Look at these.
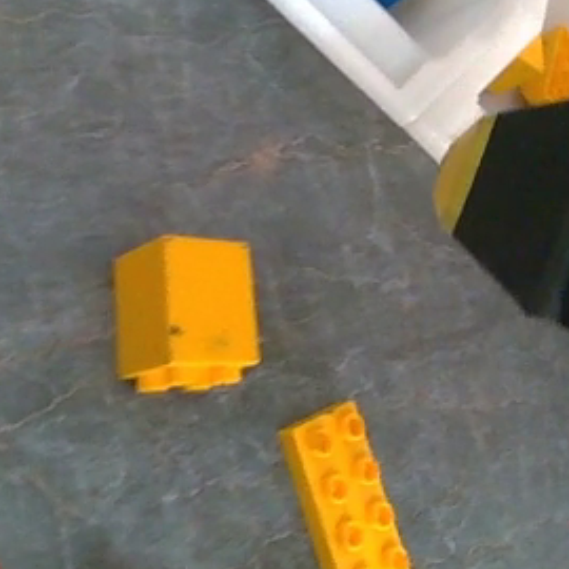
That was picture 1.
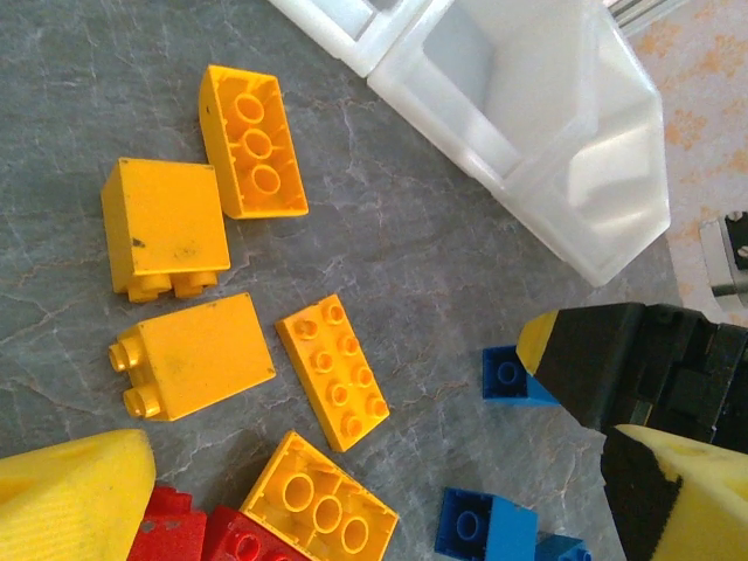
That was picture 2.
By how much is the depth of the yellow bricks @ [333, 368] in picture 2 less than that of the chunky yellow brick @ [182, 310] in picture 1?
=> 3.9cm
